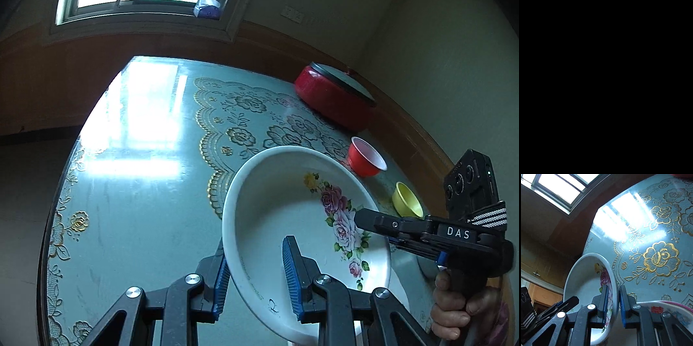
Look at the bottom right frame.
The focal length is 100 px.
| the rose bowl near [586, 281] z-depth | 19.1 centimeters |
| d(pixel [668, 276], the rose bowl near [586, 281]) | 16.7 centimeters |
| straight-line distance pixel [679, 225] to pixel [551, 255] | 274.1 centimeters |
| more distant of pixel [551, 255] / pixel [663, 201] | pixel [551, 255] |
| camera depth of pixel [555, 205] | 134.6 centimeters |
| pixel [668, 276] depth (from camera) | 17.0 centimeters |
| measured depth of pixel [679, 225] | 19.4 centimeters |
